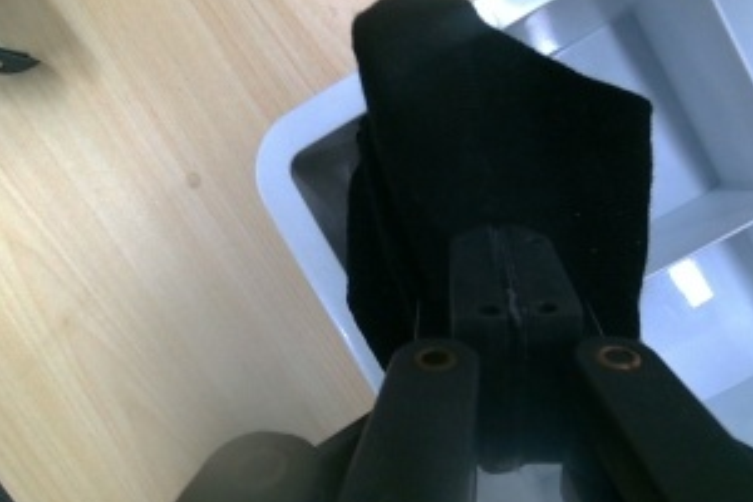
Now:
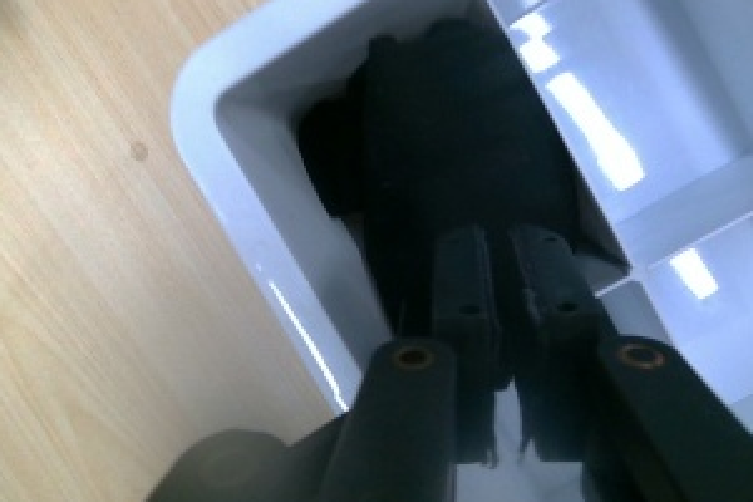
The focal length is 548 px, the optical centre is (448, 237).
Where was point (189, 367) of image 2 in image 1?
[232, 368]
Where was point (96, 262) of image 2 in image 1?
[153, 275]
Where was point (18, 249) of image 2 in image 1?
[85, 264]
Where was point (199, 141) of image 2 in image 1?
[277, 190]
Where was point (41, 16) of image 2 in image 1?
[112, 64]
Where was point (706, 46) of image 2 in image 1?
[681, 98]
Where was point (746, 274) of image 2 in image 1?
[715, 291]
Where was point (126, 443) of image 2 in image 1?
[175, 434]
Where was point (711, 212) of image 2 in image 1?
[680, 242]
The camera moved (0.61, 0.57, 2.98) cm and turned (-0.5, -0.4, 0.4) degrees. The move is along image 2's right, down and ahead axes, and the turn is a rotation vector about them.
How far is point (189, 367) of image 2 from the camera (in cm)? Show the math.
In image 1: (232, 368)
Lens distortion: small
Corrected for the turn = (232, 368) rotated by (0.5, 0.4, -0.4) degrees = (238, 364)
Shift in x = 238 - 189 = 49 px
Pixels from centre = 238 - 448 = -210 px
Depth = (focal length * move right - pixels from centre * move ahead) / shift = (548 * 0.61 - (-210) * 2.98) / 49 = (334.28 - (-625.8)) / 49 = 960.08 / 49 = 19.6 cm
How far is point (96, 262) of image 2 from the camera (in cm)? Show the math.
In image 1: (153, 275)
Lens distortion: small
Corrected for the turn = (153, 275) rotated by (0.5, 0.4, -0.4) degrees = (158, 272)
Shift in x = 158 - 96 = 62 px
Pixels from centre = 158 - 448 = -290 px
Depth = (focal length * move right - pixels from centre * move ahead) / shift = (548 * 0.61 - (-290) * 2.98) / 62 = (334.28 - (-864.2)) / 62 = 1198.48 / 62 = 19.3 cm
